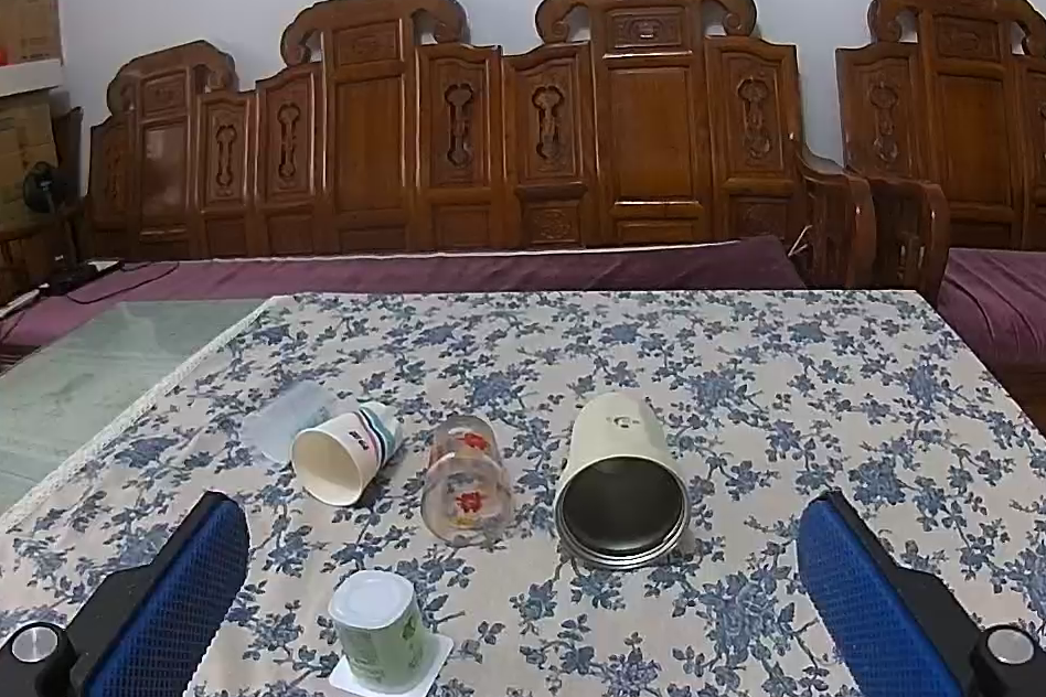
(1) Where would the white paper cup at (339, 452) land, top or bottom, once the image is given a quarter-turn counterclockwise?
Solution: Bottom.
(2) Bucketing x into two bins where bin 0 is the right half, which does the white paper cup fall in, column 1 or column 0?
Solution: Column 1.
